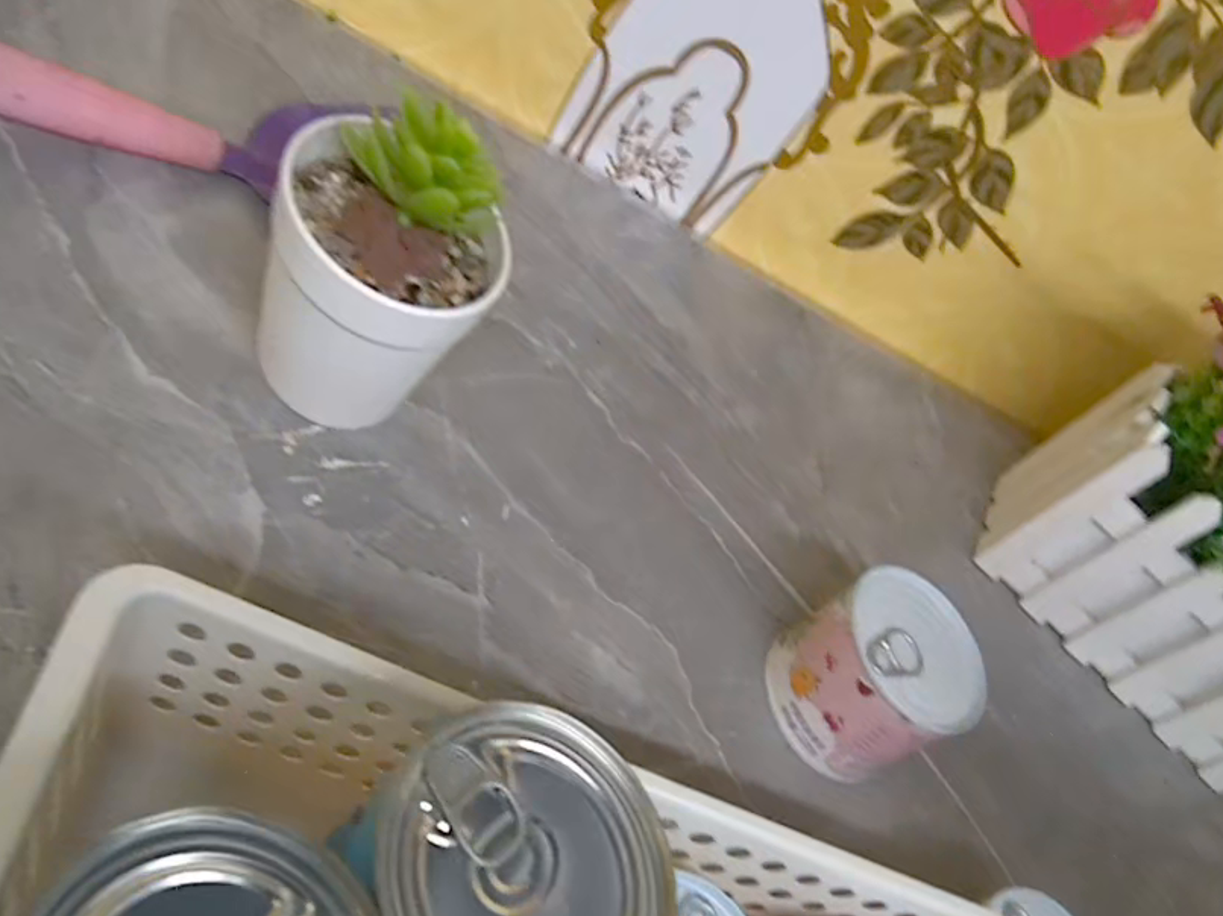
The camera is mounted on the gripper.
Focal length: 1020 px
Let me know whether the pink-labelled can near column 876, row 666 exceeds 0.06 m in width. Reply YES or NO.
YES
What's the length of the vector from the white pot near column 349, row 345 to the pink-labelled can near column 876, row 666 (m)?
0.252 m
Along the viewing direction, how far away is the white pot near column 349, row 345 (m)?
0.384 m
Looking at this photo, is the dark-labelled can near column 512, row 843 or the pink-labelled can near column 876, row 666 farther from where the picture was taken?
the pink-labelled can
